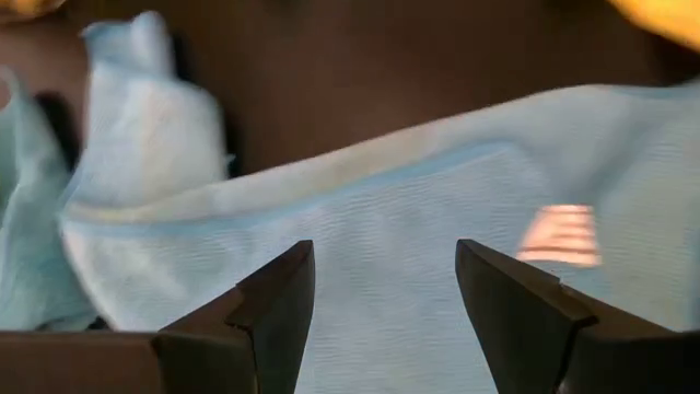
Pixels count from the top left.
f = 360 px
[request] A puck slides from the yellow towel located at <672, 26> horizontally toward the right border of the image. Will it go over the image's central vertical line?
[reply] No.
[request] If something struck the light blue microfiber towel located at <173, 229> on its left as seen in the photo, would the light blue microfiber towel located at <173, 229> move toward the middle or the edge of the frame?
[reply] The middle.
